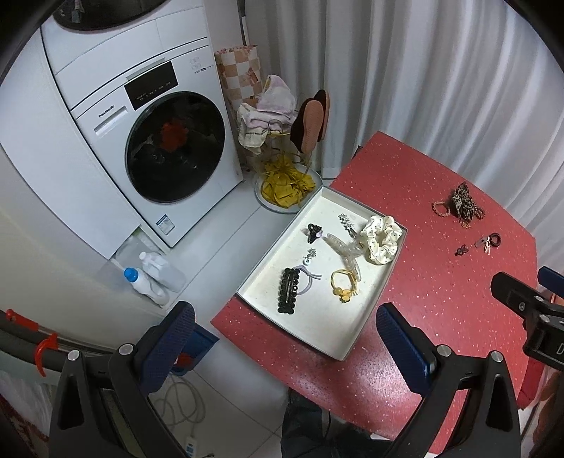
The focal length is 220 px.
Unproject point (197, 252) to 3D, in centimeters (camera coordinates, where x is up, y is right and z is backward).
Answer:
(-5.7, -45.8, -108.4)

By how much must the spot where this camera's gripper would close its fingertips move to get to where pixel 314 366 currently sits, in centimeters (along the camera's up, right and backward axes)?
(-17.3, 5.1, -18.6)

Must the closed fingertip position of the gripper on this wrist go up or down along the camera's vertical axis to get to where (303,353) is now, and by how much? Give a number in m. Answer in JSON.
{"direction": "down", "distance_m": 0.153}

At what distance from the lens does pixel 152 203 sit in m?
0.82

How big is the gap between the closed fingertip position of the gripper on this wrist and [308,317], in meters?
0.25

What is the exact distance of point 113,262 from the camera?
0.77 metres

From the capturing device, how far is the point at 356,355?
1.052 feet

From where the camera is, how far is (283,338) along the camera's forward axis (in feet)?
1.13

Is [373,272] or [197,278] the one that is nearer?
[373,272]

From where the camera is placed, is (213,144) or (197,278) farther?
(197,278)

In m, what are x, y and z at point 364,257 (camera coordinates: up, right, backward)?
(-0.032, 0.158, -0.408)

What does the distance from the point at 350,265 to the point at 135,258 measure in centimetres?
92.8

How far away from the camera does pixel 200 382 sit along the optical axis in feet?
2.50

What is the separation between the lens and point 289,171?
125.2 cm

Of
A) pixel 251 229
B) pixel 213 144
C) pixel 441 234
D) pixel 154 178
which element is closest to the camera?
pixel 441 234

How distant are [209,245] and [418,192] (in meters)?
0.98

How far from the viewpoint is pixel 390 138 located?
625 mm

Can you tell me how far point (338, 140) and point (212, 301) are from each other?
40.48 inches

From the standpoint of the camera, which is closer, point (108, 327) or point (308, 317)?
point (308, 317)

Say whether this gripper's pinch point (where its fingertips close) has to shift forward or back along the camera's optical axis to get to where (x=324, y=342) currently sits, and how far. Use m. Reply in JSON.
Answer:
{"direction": "forward", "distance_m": 0.205}

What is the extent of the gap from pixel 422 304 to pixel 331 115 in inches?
36.33

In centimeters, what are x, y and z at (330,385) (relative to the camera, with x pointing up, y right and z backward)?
(-23.9, 7.7, -29.8)

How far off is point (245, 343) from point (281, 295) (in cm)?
10.6

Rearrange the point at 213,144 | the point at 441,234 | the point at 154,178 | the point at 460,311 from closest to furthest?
the point at 460,311
the point at 441,234
the point at 154,178
the point at 213,144

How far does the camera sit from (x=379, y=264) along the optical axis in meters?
0.39

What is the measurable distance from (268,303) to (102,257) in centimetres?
83.4

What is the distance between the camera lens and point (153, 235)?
3.059 feet
